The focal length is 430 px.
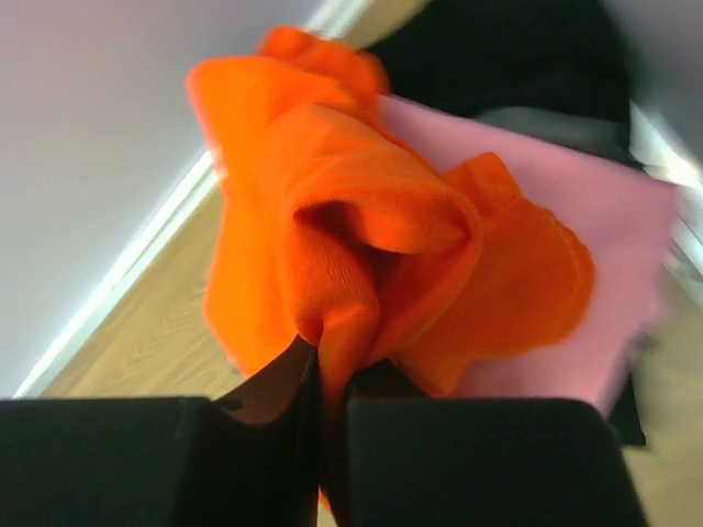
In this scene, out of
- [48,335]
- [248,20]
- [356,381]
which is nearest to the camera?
[356,381]

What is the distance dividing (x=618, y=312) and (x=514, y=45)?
0.144 metres

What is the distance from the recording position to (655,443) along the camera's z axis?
0.237 m

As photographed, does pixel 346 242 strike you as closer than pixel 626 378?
Yes

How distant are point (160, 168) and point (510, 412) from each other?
1.309ft

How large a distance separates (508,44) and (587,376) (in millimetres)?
169

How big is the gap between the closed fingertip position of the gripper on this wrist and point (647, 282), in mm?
122

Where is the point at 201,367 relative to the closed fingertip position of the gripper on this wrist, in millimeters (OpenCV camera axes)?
(-148, 82, 283)

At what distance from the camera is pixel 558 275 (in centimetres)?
16.5

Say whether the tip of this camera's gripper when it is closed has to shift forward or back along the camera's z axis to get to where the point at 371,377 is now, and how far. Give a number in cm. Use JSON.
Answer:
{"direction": "back", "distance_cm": 5.9}

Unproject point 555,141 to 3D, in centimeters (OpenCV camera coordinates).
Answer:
(9.3, -5.8, 19.9)

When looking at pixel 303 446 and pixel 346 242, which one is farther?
pixel 346 242

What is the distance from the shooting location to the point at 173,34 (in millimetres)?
265

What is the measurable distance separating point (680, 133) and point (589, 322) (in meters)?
0.105

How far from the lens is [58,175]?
0.313 m

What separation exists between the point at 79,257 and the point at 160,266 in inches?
3.01

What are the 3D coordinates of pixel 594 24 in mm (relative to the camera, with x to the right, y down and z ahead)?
(113, -113, 200)

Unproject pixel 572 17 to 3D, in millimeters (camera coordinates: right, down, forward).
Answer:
(105, -119, 204)

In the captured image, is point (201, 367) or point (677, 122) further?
point (201, 367)

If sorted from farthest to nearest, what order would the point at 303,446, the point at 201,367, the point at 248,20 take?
the point at 201,367
the point at 248,20
the point at 303,446

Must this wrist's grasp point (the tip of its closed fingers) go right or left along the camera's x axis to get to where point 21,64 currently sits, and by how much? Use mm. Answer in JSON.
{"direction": "left", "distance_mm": 172}

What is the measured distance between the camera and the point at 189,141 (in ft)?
1.200

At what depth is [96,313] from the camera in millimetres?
523

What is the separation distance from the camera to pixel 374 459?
0.031m

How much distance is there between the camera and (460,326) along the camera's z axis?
0.151 m

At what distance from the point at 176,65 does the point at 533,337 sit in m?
0.278

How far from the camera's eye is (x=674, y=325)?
0.226 m
